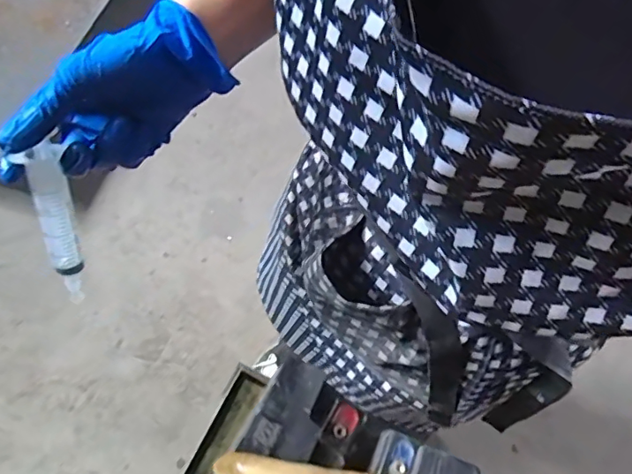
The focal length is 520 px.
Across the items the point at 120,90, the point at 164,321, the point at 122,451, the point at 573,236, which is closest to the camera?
the point at 573,236

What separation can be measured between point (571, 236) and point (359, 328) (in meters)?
0.25

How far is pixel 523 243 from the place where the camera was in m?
0.22

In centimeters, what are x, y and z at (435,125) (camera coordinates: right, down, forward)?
(4.0, -3.7, 17.1)

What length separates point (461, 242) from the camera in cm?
22.5

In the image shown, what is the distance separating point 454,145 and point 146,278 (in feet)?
4.09

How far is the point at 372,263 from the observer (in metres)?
0.39

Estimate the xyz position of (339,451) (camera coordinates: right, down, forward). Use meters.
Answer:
(0.017, 0.148, 0.360)

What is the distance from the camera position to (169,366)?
123.7cm

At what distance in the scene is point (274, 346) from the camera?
1.22 m

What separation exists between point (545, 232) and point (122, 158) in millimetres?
267

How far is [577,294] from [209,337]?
112.9cm

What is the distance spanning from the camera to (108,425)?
3.881 feet

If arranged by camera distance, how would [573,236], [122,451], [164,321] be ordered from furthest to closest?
[164,321] > [122,451] > [573,236]

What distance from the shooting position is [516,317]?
24.6 cm

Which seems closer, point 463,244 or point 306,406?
point 463,244

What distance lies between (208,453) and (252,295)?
0.82 metres

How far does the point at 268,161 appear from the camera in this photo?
5.003ft

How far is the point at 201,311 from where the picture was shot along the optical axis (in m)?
1.31

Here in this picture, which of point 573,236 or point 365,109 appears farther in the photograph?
point 365,109

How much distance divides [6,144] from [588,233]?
319 millimetres

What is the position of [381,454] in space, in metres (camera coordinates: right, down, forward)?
(0.047, 0.154, 0.366)

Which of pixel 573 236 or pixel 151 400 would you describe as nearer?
pixel 573 236
